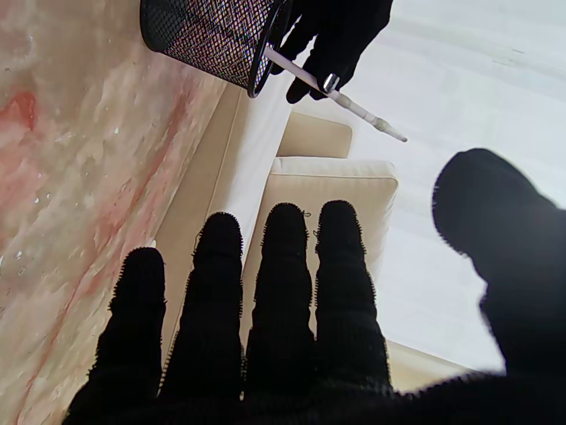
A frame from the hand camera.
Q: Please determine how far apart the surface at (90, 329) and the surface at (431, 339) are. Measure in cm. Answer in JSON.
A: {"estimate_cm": 49.2}
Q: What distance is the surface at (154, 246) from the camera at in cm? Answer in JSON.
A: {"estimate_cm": 52.2}
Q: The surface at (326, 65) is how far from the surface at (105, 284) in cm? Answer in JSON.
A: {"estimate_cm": 35.5}
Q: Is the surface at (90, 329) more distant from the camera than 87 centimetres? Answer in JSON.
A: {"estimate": false}
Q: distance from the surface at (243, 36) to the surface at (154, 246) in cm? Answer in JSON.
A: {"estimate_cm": 38.2}
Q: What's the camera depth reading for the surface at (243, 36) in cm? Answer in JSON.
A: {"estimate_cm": 24.2}
